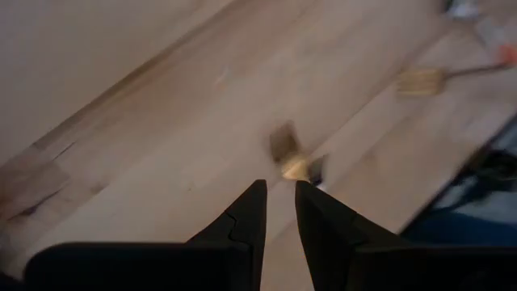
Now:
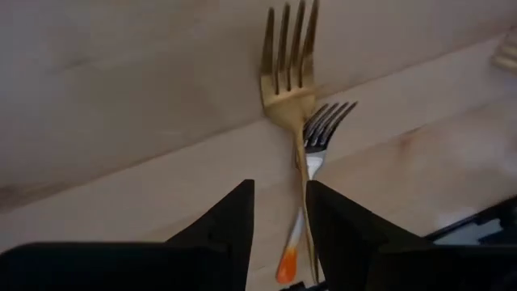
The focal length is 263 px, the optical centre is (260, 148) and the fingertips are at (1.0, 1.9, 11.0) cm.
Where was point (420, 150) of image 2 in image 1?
[383, 157]
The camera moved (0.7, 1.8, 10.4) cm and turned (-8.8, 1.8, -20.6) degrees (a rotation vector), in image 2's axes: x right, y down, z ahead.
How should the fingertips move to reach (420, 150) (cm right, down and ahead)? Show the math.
In image 1: (383, 157)
Lens distortion: small
With the camera's turn undone = (383, 157) rotated by (8.8, -1.8, 20.6) degrees = (369, 158)
Parallax in x = 369 - 420 = -51 px
Pixels from centre = 369 - 260 = 109 px
Depth = (focal length * move right - pixels from centre * move ahead) / parallax = (263 * 0.7 - 109 * 10.4) / (-51) = (184.1 - 1133.6) / (-51) = -949.5 / (-51) = 18.6 cm
Right of the camera ≈ 11.5 cm
Down from the camera ≈ 0.2 cm
From the fingertips = (right, down, depth) - fingertips = (11.5, 0.2, 18.6) - (1.0, 1.9, 11.0) = (10.5, -1.7, 7.6) cm
Is that point where the fingertips would close? no
